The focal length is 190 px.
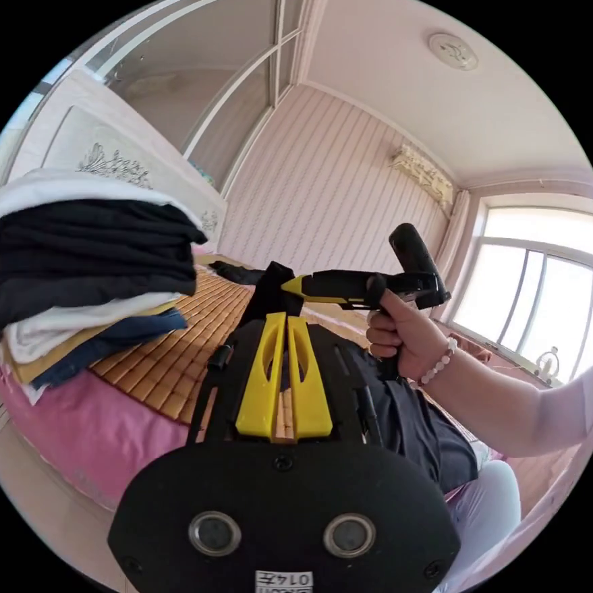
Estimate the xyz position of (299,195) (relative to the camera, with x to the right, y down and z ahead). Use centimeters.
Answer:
(3.4, -109.1, 190.0)

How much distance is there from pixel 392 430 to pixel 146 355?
565 millimetres

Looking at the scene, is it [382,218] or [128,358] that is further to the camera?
[382,218]

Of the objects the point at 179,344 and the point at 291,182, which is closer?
the point at 179,344

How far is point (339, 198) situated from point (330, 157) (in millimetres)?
481

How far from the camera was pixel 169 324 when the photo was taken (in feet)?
1.172

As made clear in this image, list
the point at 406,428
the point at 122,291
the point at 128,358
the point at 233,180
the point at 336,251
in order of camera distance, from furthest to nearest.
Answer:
the point at 336,251 > the point at 233,180 > the point at 406,428 > the point at 128,358 > the point at 122,291

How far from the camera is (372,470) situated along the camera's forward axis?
3.8 cm

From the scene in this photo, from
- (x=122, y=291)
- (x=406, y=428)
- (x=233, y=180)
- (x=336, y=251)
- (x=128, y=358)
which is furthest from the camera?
(x=336, y=251)

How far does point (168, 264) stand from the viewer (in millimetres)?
262

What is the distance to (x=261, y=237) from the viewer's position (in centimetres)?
200.9

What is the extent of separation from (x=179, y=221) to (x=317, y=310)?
46.04 inches

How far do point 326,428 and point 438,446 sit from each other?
1.801ft

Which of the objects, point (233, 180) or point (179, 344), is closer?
point (179, 344)

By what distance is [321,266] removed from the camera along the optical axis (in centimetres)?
221.9

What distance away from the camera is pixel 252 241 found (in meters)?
2.005

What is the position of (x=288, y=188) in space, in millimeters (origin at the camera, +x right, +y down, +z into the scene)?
(-79, -1156, 1863)

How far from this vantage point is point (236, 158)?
162.6cm

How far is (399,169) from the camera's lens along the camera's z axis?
1.813 metres

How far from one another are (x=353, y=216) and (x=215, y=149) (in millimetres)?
1668

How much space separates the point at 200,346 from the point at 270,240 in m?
1.789

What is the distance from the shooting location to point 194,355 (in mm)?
366

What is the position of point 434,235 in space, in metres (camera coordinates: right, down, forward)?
(1.699, -0.779, 1.932)
